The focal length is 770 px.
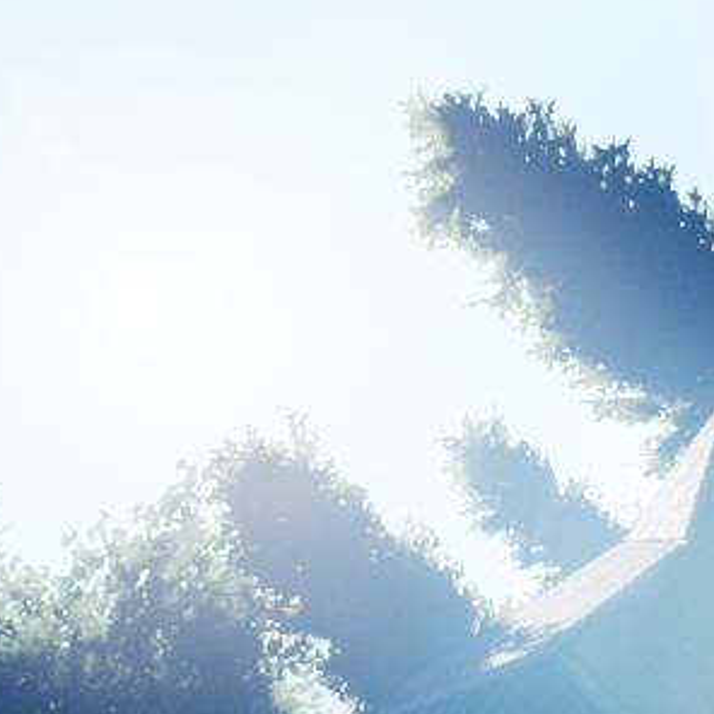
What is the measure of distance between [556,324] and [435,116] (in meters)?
10.9

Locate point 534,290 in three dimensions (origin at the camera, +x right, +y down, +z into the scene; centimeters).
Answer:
(724, -259, 3094)

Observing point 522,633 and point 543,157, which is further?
point 543,157

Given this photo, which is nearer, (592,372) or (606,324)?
(606,324)

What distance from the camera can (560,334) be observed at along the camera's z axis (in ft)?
85.7

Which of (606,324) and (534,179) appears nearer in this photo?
(606,324)

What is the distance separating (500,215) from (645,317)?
7.47 metres

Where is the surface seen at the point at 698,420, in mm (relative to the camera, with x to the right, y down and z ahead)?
(11769, 2124, 24947)

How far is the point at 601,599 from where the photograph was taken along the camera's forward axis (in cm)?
1153

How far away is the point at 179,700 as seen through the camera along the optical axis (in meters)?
28.2

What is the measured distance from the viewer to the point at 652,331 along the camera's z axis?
85.8 ft

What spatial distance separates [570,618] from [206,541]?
16.6m

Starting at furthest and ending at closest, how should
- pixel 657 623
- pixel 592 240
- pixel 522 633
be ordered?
pixel 592 240 → pixel 657 623 → pixel 522 633

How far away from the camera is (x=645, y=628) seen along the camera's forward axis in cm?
1530

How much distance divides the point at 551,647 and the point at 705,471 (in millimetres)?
6899

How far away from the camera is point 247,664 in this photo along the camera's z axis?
82.3 feet

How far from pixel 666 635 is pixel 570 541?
628 inches

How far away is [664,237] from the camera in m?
26.2

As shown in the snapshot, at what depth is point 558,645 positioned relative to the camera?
34.1ft

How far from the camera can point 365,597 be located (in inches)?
1037

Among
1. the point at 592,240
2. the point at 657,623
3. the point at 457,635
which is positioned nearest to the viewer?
the point at 657,623

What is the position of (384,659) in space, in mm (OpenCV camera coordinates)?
(952, 10222, 25106)

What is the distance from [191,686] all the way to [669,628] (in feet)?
59.5
